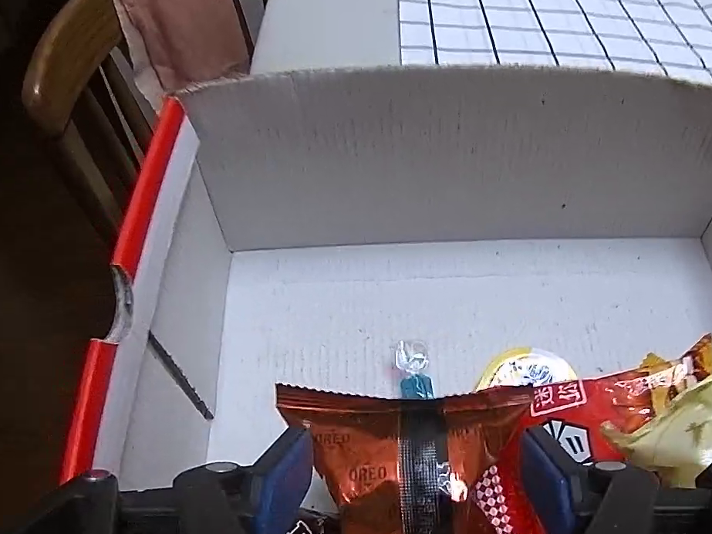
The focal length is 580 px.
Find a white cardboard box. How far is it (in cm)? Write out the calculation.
Position in the image: (313, 219)
Edges: (426, 68), (477, 377)
Apparent size = √((477 − 426)² + (377 − 68)²) = 313 px
Physical size ≈ 13.8 cm
Distance from the camera = focal length × physical size / apparent size = 580 × 13.8 / 313 = 25.6 cm
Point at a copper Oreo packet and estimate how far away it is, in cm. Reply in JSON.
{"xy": [399, 467], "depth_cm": 16.6}
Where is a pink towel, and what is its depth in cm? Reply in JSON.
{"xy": [180, 21], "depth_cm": 56.4}
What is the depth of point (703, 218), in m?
0.292
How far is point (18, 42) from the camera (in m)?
1.847
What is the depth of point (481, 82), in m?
0.225
